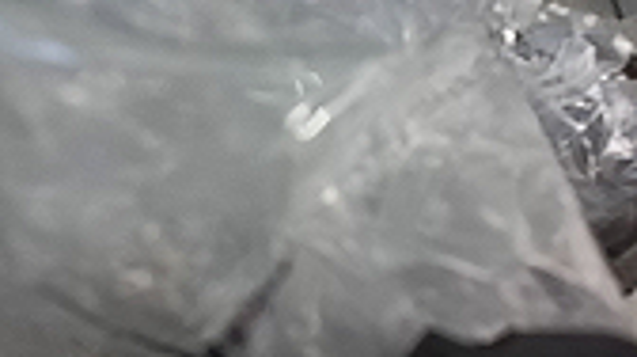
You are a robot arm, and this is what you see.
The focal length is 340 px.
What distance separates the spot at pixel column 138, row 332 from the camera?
101 mm
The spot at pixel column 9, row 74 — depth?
129 mm
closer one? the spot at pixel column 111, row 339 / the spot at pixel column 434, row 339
the spot at pixel column 434, row 339
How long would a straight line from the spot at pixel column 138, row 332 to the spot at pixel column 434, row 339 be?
84 mm
